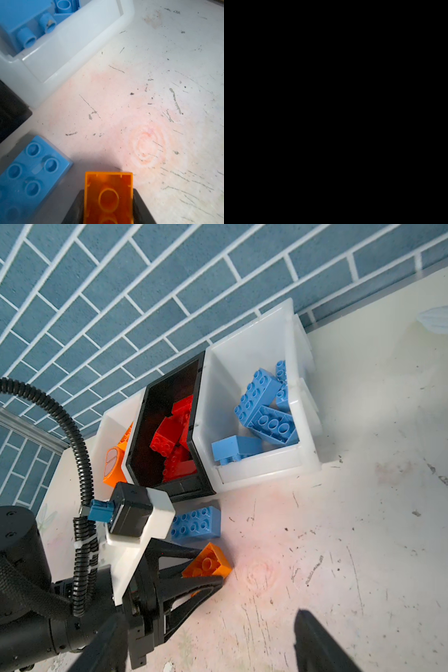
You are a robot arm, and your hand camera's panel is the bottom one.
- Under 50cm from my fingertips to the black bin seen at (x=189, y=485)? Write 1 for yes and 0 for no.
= 1
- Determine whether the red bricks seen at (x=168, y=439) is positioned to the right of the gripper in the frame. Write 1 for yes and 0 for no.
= 0
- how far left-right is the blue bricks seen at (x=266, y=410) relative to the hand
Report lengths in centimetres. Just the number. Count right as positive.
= 7.6
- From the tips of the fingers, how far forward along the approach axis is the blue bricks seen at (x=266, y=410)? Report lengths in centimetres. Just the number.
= 27.2
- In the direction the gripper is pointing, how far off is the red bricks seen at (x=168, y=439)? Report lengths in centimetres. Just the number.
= 30.2
